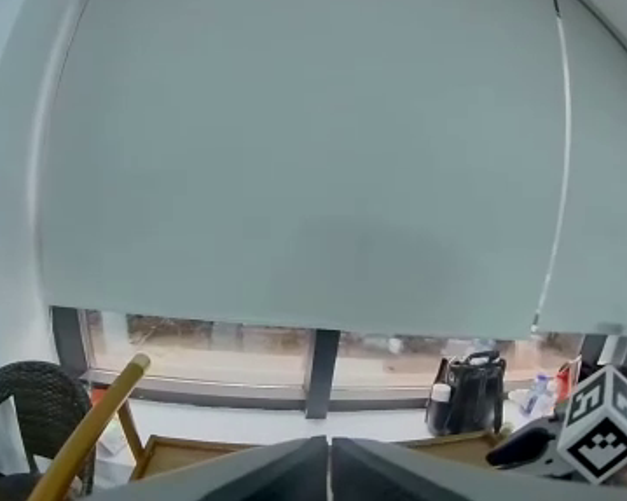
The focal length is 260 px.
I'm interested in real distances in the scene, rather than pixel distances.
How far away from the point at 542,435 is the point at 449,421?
0.641 metres

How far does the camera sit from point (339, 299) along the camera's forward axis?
2.341ft

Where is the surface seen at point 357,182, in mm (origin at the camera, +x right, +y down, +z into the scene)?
(113, -181, 695)

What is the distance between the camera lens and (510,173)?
75.5cm

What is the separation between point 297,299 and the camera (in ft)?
2.296

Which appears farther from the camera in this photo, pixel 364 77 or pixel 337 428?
pixel 337 428

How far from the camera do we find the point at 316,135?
2.214ft

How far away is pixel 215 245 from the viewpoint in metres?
0.665

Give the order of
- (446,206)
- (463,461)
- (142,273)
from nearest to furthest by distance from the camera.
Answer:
(463,461) < (142,273) < (446,206)

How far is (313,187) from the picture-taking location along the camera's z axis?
0.683 metres

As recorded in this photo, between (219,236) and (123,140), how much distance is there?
37.3cm

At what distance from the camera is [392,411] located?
2.836 ft

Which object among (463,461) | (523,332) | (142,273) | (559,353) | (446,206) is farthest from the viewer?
(559,353)

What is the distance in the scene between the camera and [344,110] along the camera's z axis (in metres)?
0.679

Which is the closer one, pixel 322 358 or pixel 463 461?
pixel 463 461

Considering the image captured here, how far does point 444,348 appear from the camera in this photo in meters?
1.085

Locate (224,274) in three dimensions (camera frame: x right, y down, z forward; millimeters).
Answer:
(-232, 59, 672)

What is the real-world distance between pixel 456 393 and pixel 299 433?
0.549m

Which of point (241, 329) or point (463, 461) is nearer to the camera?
point (463, 461)

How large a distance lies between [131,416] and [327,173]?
0.655m

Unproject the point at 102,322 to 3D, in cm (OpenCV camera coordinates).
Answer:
(-87.5, 25.4, 90.1)

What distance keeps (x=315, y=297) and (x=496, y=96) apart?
0.880 m

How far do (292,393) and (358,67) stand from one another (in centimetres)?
105.5
